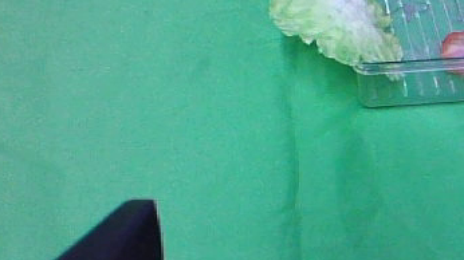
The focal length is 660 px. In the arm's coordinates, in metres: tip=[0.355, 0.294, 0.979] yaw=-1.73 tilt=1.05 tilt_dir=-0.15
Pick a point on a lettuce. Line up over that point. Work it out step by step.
Lettuce: pixel (322, 2)
Going straight down, the gripper lands: below the picture
Offset right in the picture ≈ 0.003 m
Offset up in the picture ≈ 0.258 m
Picture right, in the arm's axes = (cos(yaw), sin(yaw)) = (cos(-1.73), sin(-1.73)) = (-0.159, -0.987)
Picture up, in the arm's axes = (-sin(yaw), cos(yaw)) = (0.987, -0.159)
Move = offset right * picture right + offset up * picture up = 0.003 * (-0.159, -0.987) + 0.258 * (0.987, -0.159) = (0.254, -0.044) m
Goal = tip + move = (0.355, 0.294) + (0.254, -0.044) = (0.609, 0.250) m
Distance to move = sqrt(0.254^2 + (-0.044)^2) = 0.258 m
Lined up before moving (within 0.02 m)? 0.258 >= 0.02, so no
